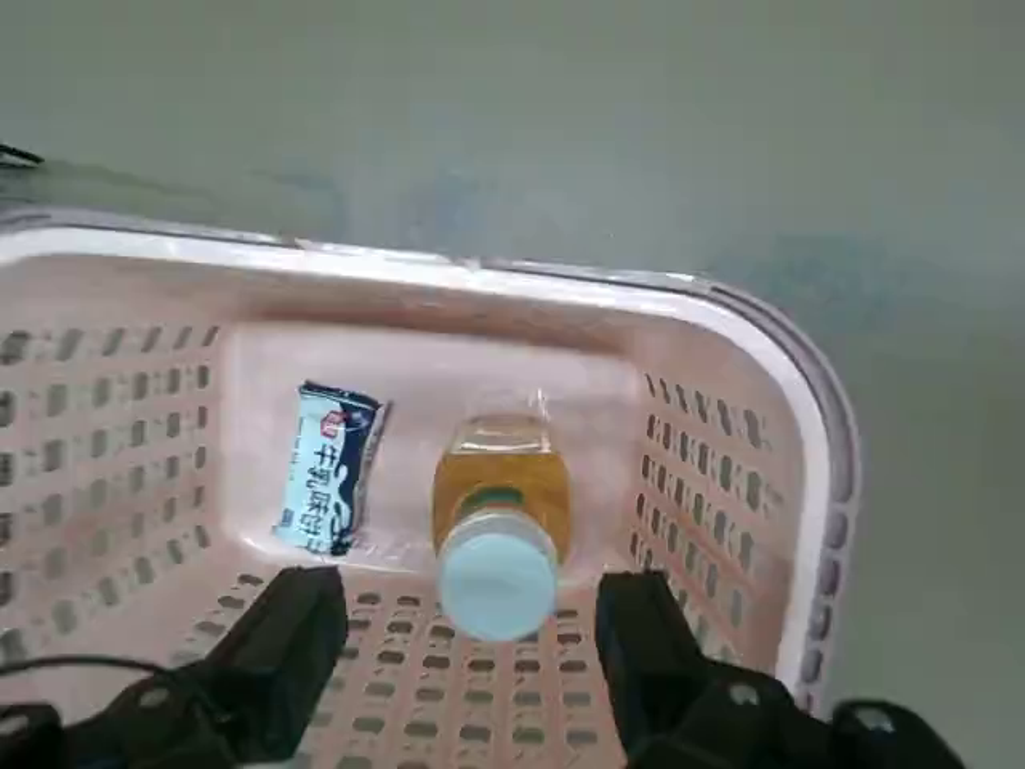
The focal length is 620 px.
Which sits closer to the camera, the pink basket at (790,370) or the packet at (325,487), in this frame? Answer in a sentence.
Looking at the pink basket at (790,370) and the packet at (325,487), what sits nearer the lens is the pink basket.
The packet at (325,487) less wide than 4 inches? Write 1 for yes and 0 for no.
1
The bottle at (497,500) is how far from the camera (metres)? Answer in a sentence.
Looking through the camera, the bottle at (497,500) is about 0.22 metres away.
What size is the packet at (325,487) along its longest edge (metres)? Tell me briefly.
The length of the packet at (325,487) is about 0.09 metres.
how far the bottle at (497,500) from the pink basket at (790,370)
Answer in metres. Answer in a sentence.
Taking depth into account, the bottle at (497,500) and the pink basket at (790,370) are 0.11 metres apart.
